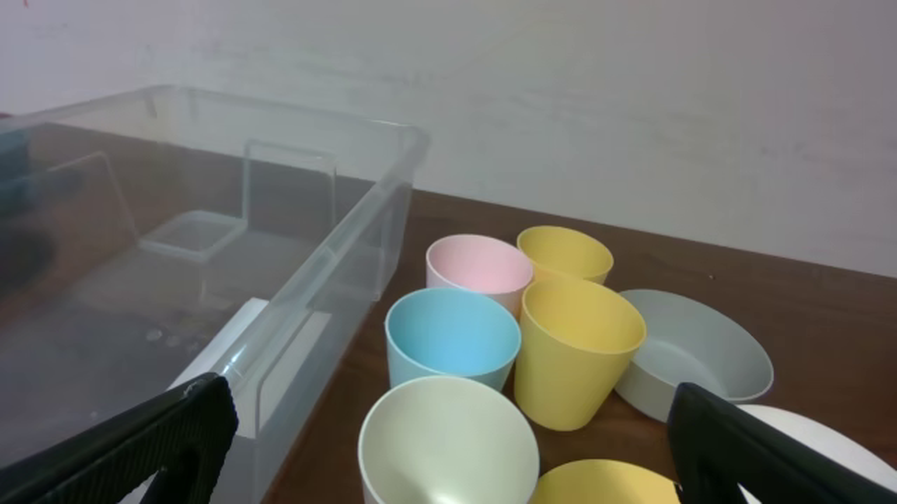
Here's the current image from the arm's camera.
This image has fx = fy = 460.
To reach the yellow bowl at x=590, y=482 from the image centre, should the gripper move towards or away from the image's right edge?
towards

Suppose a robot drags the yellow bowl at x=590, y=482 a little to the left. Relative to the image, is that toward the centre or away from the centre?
toward the centre

